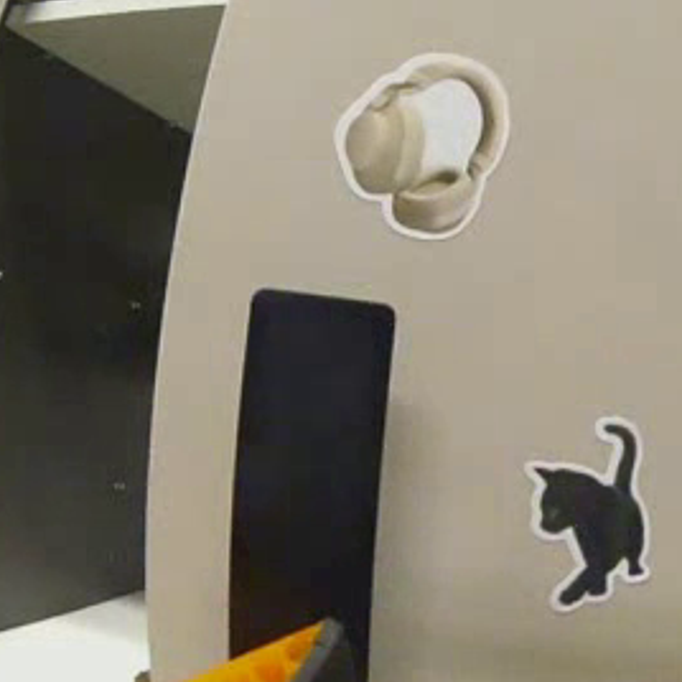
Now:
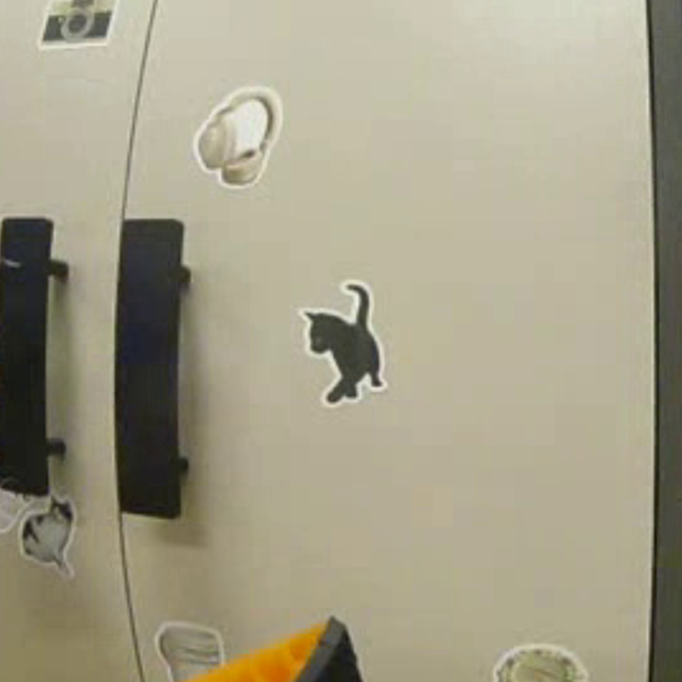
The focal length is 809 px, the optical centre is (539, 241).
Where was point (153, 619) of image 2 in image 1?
out of view
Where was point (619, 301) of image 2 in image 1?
out of view
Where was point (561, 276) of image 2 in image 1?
out of view
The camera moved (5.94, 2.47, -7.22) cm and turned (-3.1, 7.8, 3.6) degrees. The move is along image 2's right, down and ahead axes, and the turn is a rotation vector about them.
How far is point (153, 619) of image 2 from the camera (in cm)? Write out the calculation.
In image 1: out of view, so can't triangulate
Depth by eye ≈ 32.2 cm
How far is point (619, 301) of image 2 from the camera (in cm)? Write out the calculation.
In image 1: out of view, so can't triangulate
Depth by eye ≈ 34.5 cm
